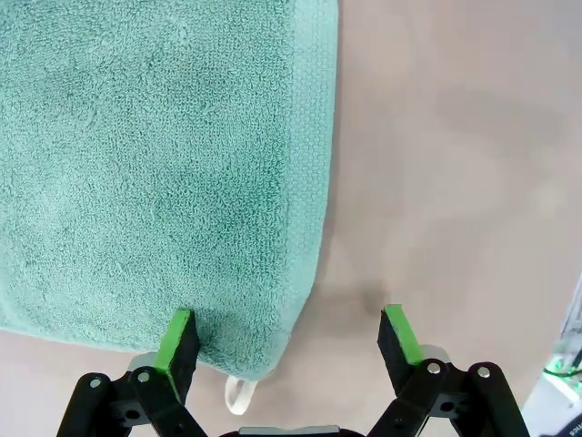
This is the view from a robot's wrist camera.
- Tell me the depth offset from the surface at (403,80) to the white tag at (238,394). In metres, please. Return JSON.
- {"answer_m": 0.036}
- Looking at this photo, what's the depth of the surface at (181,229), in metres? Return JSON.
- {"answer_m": 0.133}
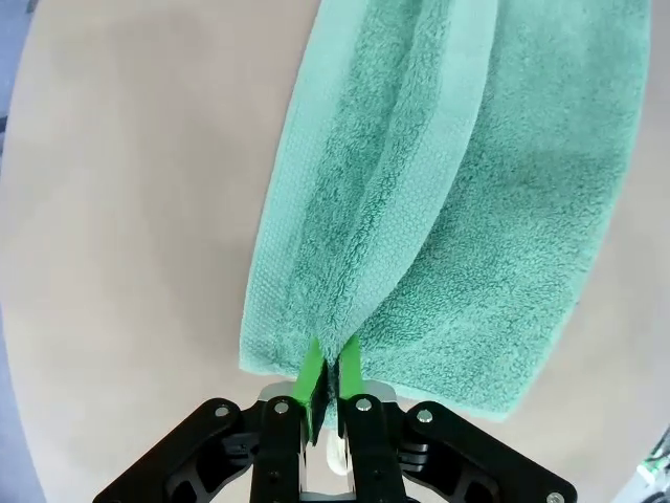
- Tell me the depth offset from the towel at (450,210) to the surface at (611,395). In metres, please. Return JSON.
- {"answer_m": 0.062}
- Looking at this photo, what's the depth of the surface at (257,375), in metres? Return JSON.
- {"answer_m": 0.188}
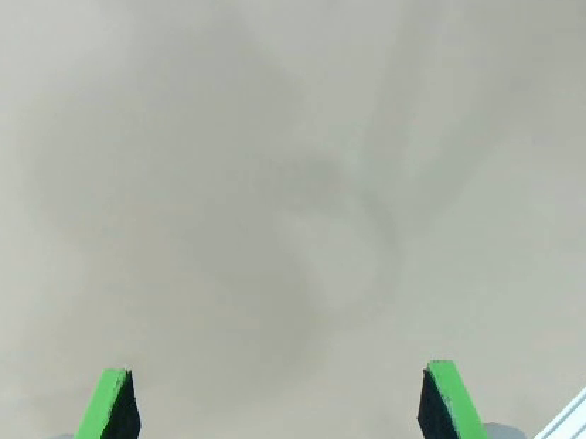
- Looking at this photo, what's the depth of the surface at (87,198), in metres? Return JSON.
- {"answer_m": 0.302}
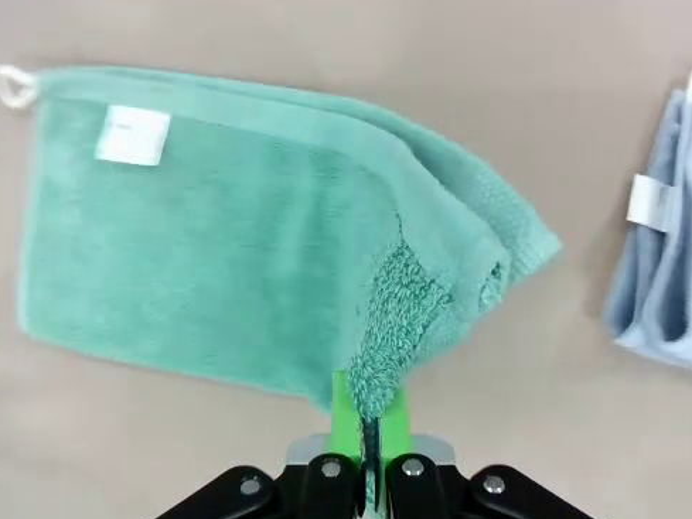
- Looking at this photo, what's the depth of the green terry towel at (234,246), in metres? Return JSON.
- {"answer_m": 0.282}
